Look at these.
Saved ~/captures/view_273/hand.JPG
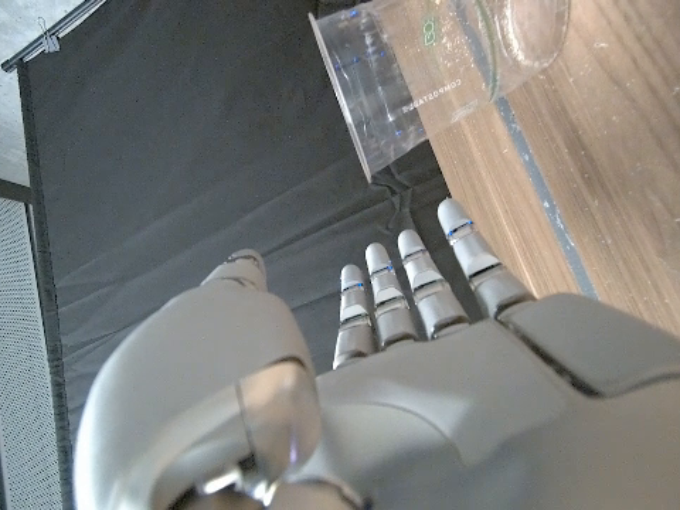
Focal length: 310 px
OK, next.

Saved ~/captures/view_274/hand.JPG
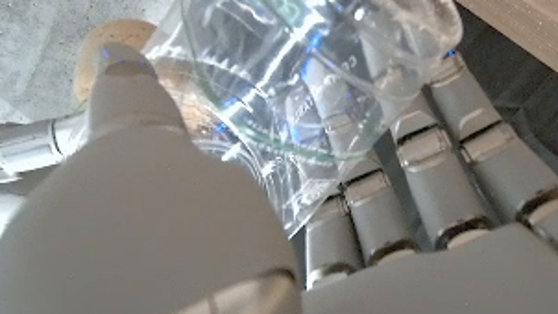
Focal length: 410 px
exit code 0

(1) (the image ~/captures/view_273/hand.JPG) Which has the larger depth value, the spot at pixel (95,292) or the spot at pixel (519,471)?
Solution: The spot at pixel (95,292)
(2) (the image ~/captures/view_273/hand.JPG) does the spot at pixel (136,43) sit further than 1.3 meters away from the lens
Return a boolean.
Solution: False
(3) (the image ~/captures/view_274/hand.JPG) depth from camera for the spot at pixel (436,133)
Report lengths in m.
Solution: Around 0.109 meters
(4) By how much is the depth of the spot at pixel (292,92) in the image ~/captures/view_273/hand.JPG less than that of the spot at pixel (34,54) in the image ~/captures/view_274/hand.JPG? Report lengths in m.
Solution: 0.381 meters
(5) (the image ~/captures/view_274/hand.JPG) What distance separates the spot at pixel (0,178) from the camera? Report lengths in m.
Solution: Around 0.216 meters
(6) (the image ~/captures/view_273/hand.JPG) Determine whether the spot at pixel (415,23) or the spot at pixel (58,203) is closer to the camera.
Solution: The spot at pixel (415,23)
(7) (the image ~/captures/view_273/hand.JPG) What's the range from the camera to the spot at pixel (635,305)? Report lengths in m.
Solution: Around 0.185 meters
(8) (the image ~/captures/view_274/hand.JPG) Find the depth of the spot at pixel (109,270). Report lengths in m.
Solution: Around 0.051 meters
